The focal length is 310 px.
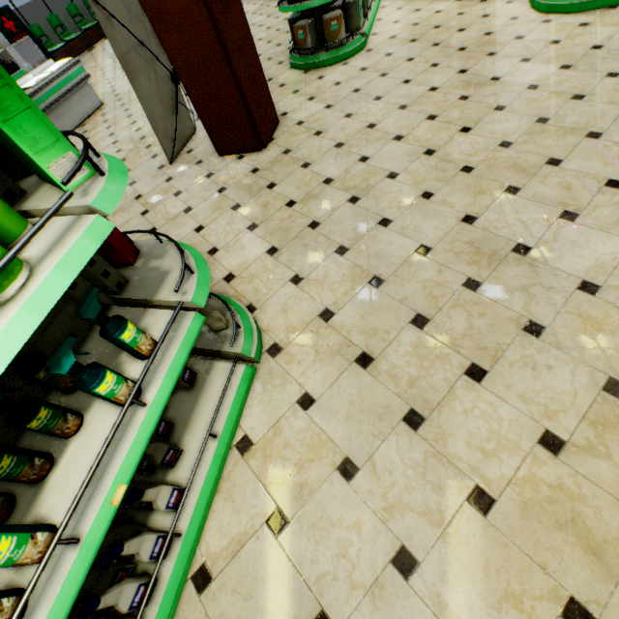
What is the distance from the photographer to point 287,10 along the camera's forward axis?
14.3 ft

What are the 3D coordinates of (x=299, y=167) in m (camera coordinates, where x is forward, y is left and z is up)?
(3.36, 0.11, 1.54)

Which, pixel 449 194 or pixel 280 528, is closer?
pixel 280 528

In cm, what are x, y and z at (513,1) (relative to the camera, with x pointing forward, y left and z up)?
(433, -285, 431)

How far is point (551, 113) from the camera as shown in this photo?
2801 mm

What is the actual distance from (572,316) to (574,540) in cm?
112

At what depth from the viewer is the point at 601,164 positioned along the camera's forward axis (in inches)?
91.8

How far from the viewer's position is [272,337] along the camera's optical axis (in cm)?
222

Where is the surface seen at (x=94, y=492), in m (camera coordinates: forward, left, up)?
(1.13, 0.78, -0.67)

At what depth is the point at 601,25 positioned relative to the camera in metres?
3.41

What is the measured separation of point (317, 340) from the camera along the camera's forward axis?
2109 millimetres

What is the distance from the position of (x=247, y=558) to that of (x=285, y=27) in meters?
8.64

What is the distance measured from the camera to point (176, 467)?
1.72 meters

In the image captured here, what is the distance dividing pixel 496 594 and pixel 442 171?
283 centimetres

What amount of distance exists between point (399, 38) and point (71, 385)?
5.97m

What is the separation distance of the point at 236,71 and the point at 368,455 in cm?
367

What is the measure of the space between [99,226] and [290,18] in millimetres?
5744

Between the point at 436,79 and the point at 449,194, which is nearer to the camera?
the point at 449,194

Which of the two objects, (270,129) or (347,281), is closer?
(347,281)

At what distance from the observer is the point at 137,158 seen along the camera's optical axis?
15.2 feet

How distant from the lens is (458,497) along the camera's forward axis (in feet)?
4.76

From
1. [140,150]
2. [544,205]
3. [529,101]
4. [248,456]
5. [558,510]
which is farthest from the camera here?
[140,150]

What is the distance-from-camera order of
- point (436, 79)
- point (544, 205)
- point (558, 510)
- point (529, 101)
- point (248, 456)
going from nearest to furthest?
point (558, 510)
point (248, 456)
point (544, 205)
point (529, 101)
point (436, 79)
